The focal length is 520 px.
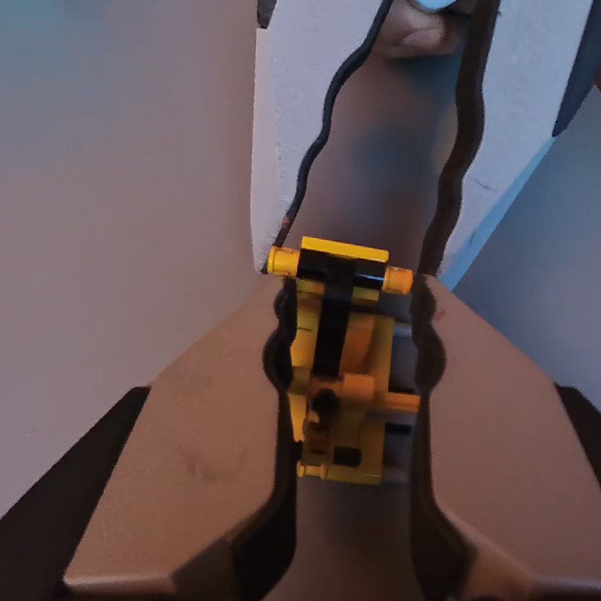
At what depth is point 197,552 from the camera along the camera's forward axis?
6.6cm

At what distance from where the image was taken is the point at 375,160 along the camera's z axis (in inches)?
8.26

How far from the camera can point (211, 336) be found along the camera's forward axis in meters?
0.11

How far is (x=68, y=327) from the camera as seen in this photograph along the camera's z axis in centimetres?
17.7

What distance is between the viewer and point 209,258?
189 mm

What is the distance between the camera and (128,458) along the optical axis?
0.267ft

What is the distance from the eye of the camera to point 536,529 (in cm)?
6.4

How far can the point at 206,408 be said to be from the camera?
0.09 m

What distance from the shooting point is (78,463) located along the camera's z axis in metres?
0.08
